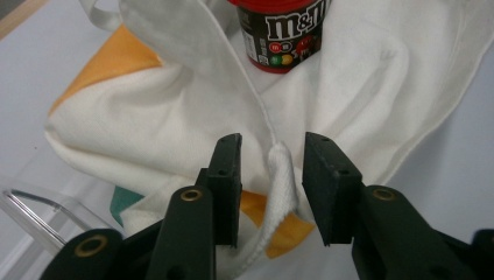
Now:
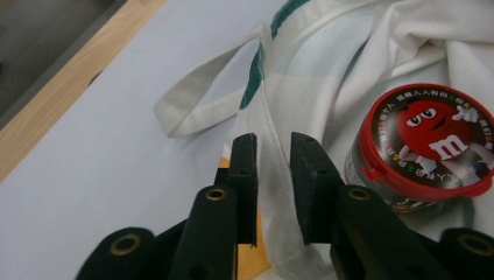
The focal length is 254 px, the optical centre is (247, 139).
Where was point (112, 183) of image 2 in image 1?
[41, 82]
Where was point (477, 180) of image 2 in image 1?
out of view
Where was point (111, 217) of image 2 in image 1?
[36, 106]
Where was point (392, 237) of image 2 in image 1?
on the gripper
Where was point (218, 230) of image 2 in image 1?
on the gripper
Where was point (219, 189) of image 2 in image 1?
on the gripper
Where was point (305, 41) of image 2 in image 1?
out of view
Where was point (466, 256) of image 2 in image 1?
on the gripper
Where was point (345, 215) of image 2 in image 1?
on the gripper
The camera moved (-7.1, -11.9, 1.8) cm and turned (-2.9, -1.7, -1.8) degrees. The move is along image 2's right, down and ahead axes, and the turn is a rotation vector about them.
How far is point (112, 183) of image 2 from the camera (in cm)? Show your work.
Match in image 1: (41, 82)
Lens distortion: small
Without the rotation = (41, 82) rotated by (2.9, 1.7, 1.8) degrees = (53, 64)
Parallax in y = 64 − 183 = -119 px
Pixels from centre = 64 − 139 = -75 px
Depth = (focal length × move down − pixels from centre × move ahead) ÷ parallax = (254 × (-11.9) − (-75) × 1.8) ÷ (-119) = (-3022.6 − (-135)) ÷ (-119) = -2887.6 ÷ (-119) = 24.3 cm
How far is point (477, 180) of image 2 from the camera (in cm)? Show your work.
Match in image 1: out of view, so can't triangulate
Depth by eye ≈ 12.1 cm
